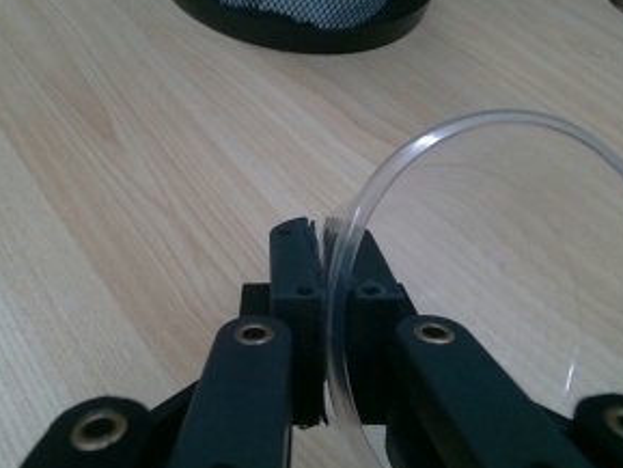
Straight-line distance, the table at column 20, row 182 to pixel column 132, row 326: 83 mm.
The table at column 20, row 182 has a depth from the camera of 186 mm.
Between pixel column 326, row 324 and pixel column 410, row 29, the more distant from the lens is pixel column 410, row 29.
